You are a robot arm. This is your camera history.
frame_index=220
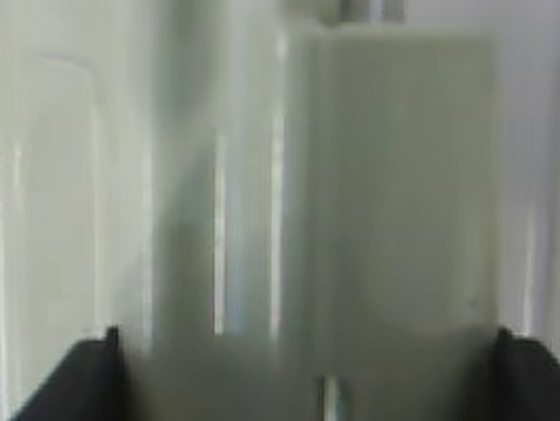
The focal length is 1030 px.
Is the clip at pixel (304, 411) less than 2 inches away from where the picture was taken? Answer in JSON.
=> {"estimate": false}
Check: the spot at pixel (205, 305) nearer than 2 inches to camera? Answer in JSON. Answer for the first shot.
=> {"estimate": false}
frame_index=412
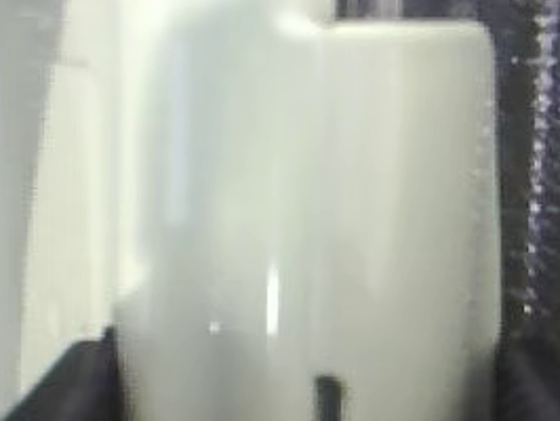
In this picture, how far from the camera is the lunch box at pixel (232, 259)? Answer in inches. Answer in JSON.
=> {"estimate_in": 4.0}
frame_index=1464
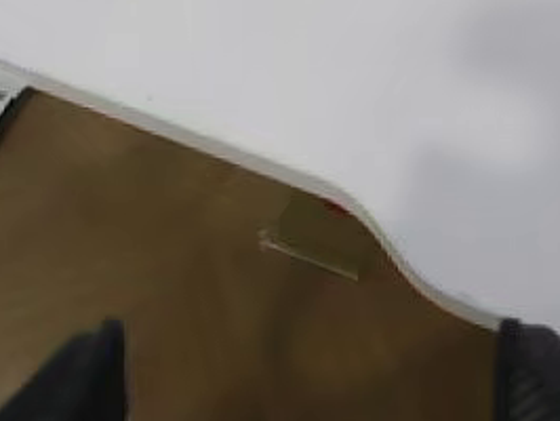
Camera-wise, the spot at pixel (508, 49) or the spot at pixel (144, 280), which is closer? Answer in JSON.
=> {"estimate": "spot at pixel (508, 49)"}
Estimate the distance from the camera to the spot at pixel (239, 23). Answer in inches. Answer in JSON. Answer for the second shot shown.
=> {"estimate_in": 3.9}
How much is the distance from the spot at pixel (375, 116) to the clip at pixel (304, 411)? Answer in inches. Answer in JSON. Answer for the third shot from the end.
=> {"estimate_in": 1.2}
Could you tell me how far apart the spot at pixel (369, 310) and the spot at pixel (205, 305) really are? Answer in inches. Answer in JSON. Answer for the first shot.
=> {"estimate_in": 0.7}
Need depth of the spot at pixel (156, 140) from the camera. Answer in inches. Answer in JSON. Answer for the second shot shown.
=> {"estimate_in": 4.1}
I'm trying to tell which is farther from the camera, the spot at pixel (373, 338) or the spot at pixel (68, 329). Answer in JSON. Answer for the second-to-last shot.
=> {"estimate": "spot at pixel (68, 329)"}
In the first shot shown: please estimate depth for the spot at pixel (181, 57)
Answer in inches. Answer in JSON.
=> {"estimate_in": 4.1}
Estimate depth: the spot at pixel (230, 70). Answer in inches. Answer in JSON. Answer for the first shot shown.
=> {"estimate_in": 4.0}
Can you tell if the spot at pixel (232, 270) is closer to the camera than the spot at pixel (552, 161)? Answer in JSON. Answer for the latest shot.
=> {"estimate": false}
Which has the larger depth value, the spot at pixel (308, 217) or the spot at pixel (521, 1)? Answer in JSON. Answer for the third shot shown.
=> {"estimate": "spot at pixel (308, 217)"}
